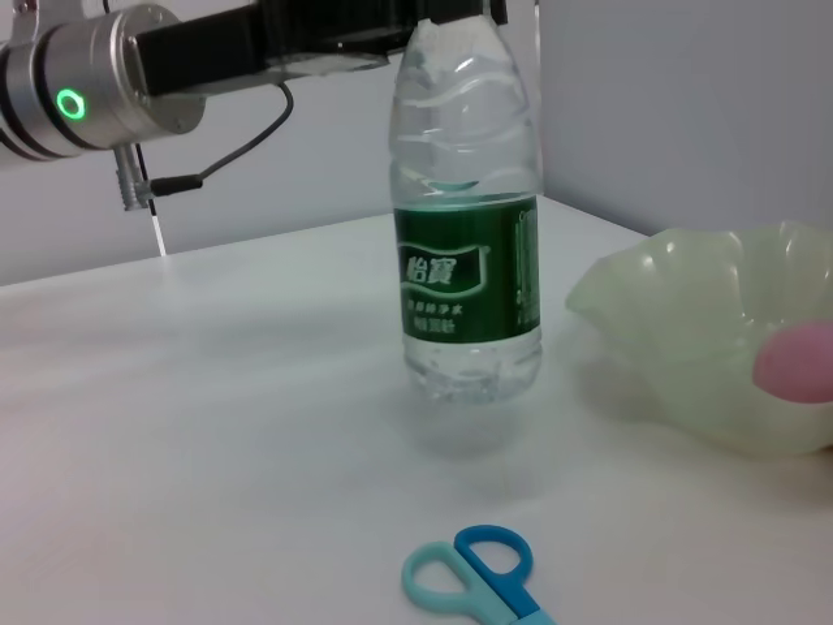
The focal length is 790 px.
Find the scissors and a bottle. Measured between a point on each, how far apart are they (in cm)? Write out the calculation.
Scissors: at (496, 598), depth ≈ 28.8 cm
Bottle: at (464, 137), depth ≈ 28.6 cm
Gap in the image plane ≈ 16.8 cm
Depth gap = 28.8 - 28.6 = 0.2 cm
Distance = sqrt(gap in the image plane^2 + depth gap^2) = sqrt(16.8^2 + 0.2^2) = 16.8 cm
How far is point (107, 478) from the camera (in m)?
0.40
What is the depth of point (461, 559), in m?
0.31
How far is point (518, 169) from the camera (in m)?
0.29
